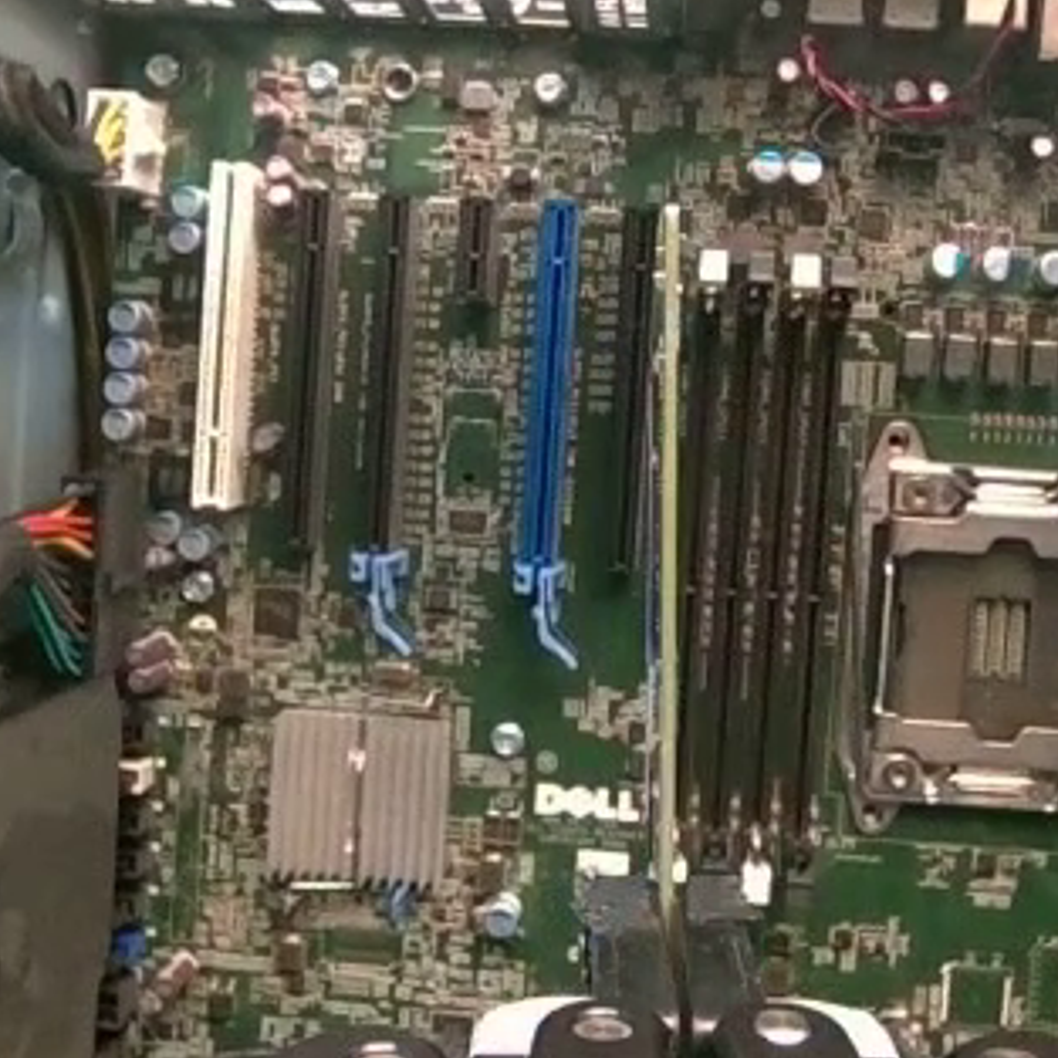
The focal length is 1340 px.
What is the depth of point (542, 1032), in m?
0.097
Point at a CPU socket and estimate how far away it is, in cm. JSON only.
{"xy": [1005, 691], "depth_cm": 33.0}
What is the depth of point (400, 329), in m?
0.331
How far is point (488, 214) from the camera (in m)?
0.328
